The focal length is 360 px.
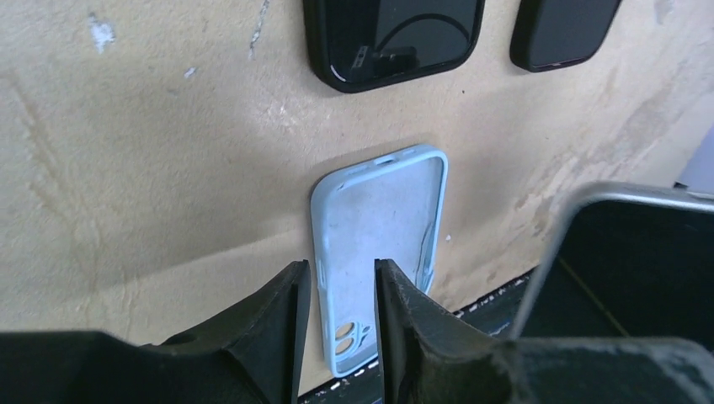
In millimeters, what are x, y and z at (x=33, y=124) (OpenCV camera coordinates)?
(-87, -22, 95)

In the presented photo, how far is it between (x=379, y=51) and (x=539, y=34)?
98mm

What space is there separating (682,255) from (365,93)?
12.3 centimetres

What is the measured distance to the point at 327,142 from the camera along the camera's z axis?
0.15m

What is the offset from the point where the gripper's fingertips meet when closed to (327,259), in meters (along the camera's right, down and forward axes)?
(-0.010, 0.002, 0.035)

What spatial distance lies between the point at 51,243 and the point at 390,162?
0.13 m

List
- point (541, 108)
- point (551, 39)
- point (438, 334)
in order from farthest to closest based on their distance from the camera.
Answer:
point (541, 108) → point (551, 39) → point (438, 334)

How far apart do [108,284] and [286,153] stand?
80 mm

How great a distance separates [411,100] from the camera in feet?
0.55

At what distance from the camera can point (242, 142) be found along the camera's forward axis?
0.428ft

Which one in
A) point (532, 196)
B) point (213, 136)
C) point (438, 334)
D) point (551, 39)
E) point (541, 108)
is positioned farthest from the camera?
point (532, 196)

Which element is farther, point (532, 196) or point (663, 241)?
point (532, 196)

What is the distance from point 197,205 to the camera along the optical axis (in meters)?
0.13

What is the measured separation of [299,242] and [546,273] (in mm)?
106

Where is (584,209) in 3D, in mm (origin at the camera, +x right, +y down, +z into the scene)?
(71, 1, 115)

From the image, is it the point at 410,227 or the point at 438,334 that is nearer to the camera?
the point at 438,334

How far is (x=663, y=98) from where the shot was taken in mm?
346

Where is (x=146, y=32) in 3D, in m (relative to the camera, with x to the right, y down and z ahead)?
(-0.059, -0.048, 0.099)

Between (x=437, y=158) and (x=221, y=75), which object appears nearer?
(x=221, y=75)

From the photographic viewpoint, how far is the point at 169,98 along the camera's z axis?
110 mm

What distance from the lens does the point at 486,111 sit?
0.20m

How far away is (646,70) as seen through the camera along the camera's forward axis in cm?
29.3

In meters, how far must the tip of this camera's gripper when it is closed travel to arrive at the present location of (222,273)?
0.05

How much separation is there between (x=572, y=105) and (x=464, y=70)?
0.12 m

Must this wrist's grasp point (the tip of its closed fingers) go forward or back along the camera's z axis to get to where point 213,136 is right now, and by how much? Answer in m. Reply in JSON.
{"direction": "back", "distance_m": 0.025}

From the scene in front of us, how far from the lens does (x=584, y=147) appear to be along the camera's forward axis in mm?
301

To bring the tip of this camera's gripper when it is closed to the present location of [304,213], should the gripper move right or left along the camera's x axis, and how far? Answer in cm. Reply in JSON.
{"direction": "left", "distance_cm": 1.8}
